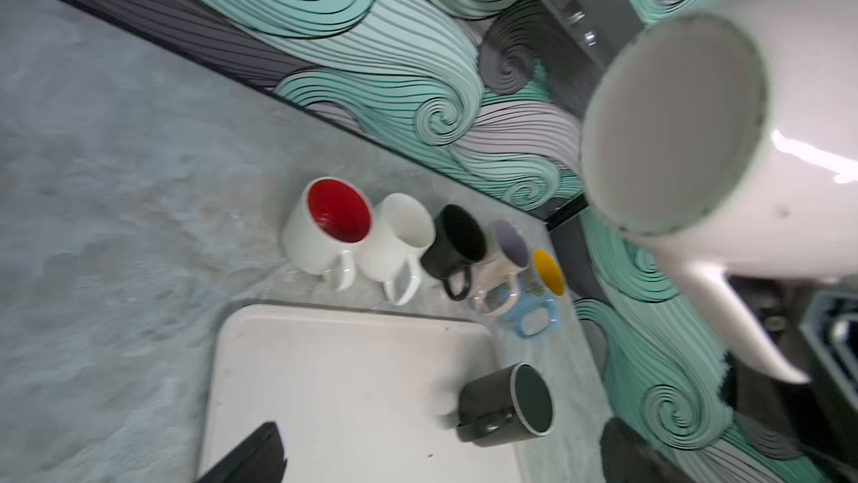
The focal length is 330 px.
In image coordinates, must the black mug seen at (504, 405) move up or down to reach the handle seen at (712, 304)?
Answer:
up
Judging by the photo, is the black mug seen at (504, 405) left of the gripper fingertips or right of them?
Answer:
right
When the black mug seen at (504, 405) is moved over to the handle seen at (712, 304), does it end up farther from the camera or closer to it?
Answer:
closer
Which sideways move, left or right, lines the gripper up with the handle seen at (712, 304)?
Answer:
right
